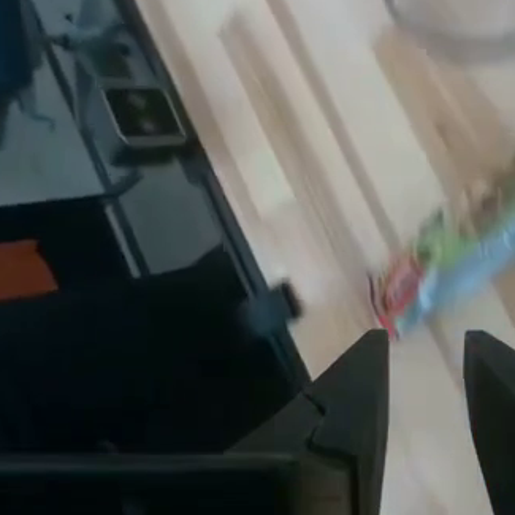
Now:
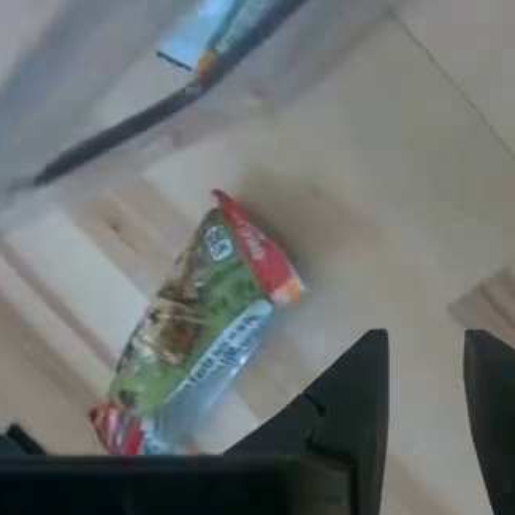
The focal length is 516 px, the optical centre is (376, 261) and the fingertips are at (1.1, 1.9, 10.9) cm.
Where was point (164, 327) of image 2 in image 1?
[474, 203]
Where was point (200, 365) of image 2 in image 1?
[493, 241]
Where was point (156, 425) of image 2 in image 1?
[434, 287]
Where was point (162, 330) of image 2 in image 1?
[472, 206]
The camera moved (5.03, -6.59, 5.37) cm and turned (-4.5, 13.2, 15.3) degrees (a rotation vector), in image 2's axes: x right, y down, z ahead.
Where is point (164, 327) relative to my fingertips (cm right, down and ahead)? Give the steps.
In image 1: (474, 203)
Lens distortion: small
Without the rotation = (474, 203) rotated by (4.5, -13.2, -15.3) degrees = (332, 155)
Disparity in y = 155 − 327 = -172 px
Pixels from centre = 155 − 261 = -106 px
Depth = (focal length × move down − pixels from centre × move ahead) / disparity = (516 × (-6.59) − (-106) × 5.37) / (-172) = (-3400.44 − (-569.22)) / (-172) = -2831.22 / (-172) = 16.5 cm
Right of the camera = (x − centre x) × depth / focal length = (164 − 376) × 16.5 / 516 = -6.8 cm
Down from the camera = (y − centre y) × depth / focal length = (327 − 261) × 16.5 / 516 = 2.1 cm
Offset = (right, down, depth) − fingertips = (-6.8, 2.1, 16.5) − (1.1, 1.9, 10.9) = (-7.9, 0.2, 5.6) cm
Between the fingers? no
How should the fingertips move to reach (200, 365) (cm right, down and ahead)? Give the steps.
In image 1: (493, 241)
Lens distortion: small
Without the rotation = (493, 241) rotated by (4.5, -13.2, -15.3) degrees = (359, 187)
Disparity in y = 187 − 365 = -178 px
Pixels from centre = 187 − 261 = -74 px
Depth = (focal length × move down − pixels from centre × move ahead) / disparity = (516 × (-6.59) − (-74) × 5.37) / (-178) = (-3400.44 − (-397.38)) / (-178) = -3003.06 / (-178) = 16.9 cm
Right of the camera = (x − centre x) × depth / focal length = (200 − 376) × 16.9 / 516 = -5.8 cm
Down from the camera = (y − centre y) × depth / focal length = (365 − 261) × 16.9 / 516 = 3.4 cm
Offset = (right, down, depth) − fingertips = (-5.8, 3.4, 16.9) − (1.1, 1.9, 10.9) = (-6.9, 1.5, 6.0) cm
Between the fingers? no
